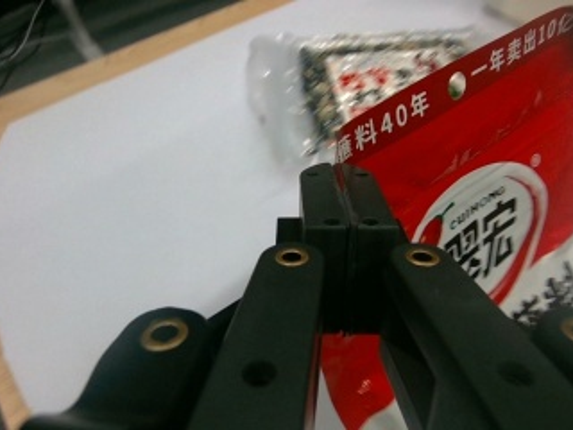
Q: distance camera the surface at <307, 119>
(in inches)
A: The surface at <307, 119> sits about 12.9 in away.
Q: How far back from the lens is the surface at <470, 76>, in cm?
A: Roughly 13.1 cm.
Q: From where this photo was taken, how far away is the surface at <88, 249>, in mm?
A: It's 277 mm away.
